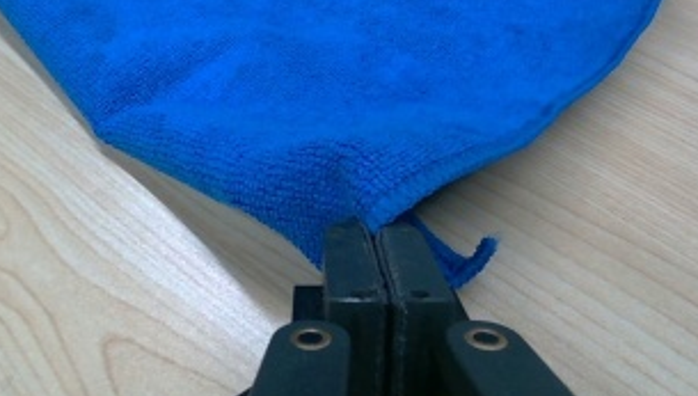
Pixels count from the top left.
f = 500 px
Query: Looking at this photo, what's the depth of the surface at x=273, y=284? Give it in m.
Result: Close to 0.145 m.
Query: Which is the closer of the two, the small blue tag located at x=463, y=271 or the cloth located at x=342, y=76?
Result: Closer: the small blue tag
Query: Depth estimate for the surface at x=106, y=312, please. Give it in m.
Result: It's roughly 0.138 m from the lens.
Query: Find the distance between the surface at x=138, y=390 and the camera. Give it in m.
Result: 0.126 m from the camera.
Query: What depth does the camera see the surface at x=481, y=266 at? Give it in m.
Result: 0.144 m, roughly.
